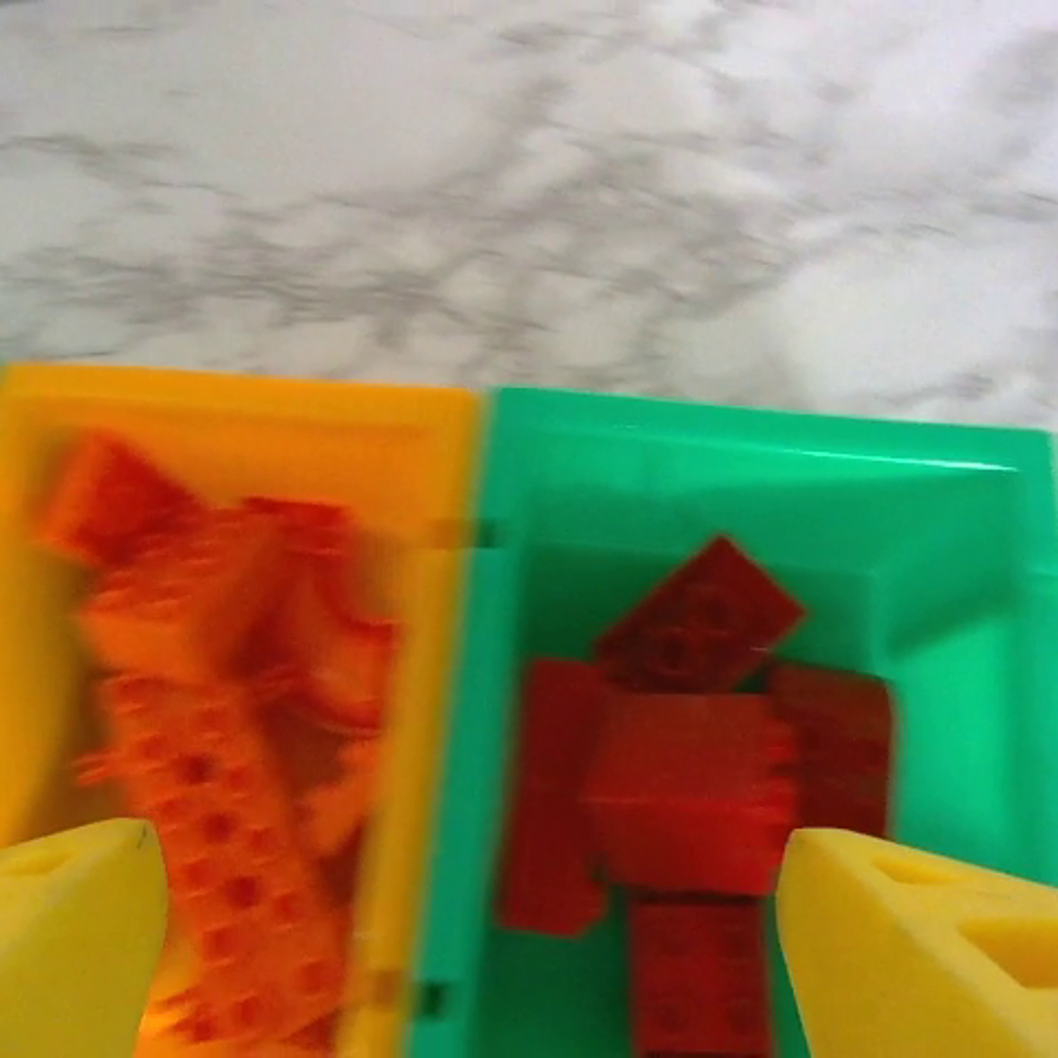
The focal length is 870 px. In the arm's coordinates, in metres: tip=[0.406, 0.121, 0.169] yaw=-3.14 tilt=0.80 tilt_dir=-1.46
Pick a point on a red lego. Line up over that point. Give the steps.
Red lego: at (699, 633)
Spot straight below the gripper: (527, 869)
Gap right in the image ≈ 0.045 m
Gap up in the image ≈ 0.058 m
Image right, in the arm's axes = (cos(yaw), sin(yaw)) = (cos(-3.14), sin(-3.14)) = (-1.000, -0.002)
Image up, in the arm's axes = (-sin(yaw), cos(yaw)) = (0.002, -1.000)
Move = gap right · image right + gap up · image up = 0.045 · (-1.000, -0.002) + 0.058 · (0.002, -1.000) = (-0.045, -0.058) m
Goal = tip + move = (0.406, 0.121) + (-0.045, -0.058) = (0.361, 0.063) m
Length of the move = √((-0.045)² + (-0.058)²) = 0.073 m
Lined up before the move (within 0.02 m)? 0.073 ≥ 0.02, so no
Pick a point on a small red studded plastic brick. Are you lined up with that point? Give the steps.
Small red studded plastic brick: at (691, 787)
Spot straight below the gripper: (527, 869)
Gap right in the image ≈ 0.035 m
Gap up in the image ≈ 0.017 m
Image right, in the arm's axes = (cos(yaw), sin(yaw)) = (cos(-3.14), sin(-3.14)) = (-1.000, -0.002)
Image up, in the arm's axes = (-sin(yaw), cos(yaw)) = (0.002, -1.000)
Move = gap right · image right + gap up · image up = 0.035 · (-1.000, -0.002) + 0.017 · (0.002, -1.000) = (-0.035, -0.017) m
Goal = tip + move = (0.406, 0.121) + (-0.035, -0.017) = (0.371, 0.104) m
Length of the move = √((-0.035)² + (-0.017)²) = 0.039 m
Lined up (within 0.02 m)? 0.039 ≥ 0.02, so no
